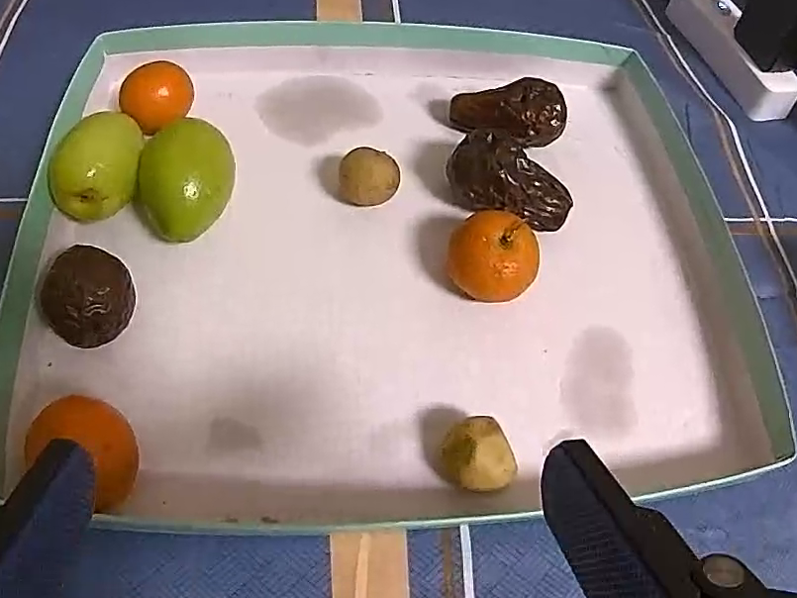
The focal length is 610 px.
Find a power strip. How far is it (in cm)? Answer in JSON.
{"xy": [729, 51], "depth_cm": 31.1}
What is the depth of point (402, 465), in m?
0.20
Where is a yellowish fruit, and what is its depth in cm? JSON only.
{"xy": [478, 454], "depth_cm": 17.9}
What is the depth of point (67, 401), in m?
0.18
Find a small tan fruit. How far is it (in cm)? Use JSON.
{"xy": [369, 177], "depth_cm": 23.7}
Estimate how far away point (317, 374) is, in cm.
21.5
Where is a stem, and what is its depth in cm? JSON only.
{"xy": [510, 234], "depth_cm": 21.2}
